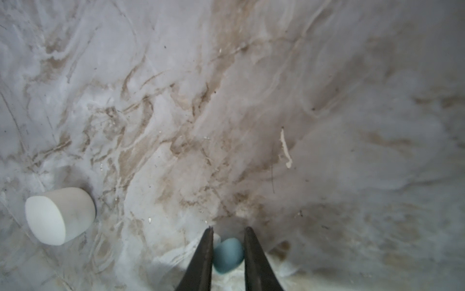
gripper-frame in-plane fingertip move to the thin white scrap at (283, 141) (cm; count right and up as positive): [3, 5]
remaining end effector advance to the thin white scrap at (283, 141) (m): 0.01
